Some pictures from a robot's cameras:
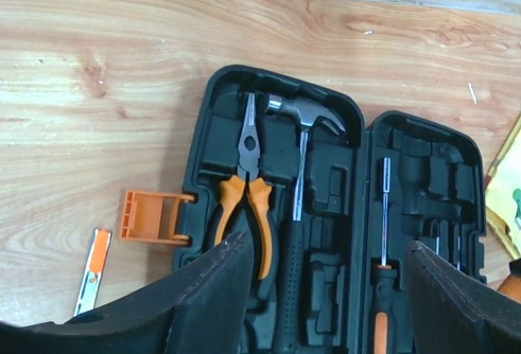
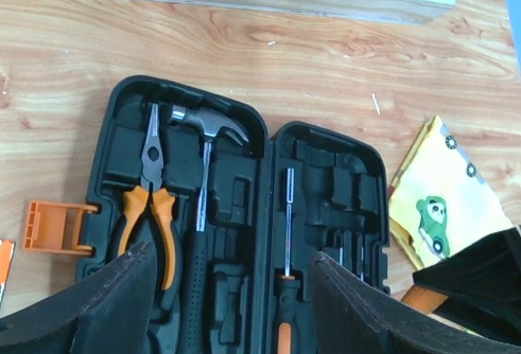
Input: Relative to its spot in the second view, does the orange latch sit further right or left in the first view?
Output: right
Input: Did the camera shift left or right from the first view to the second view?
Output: right
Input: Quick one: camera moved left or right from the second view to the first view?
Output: left
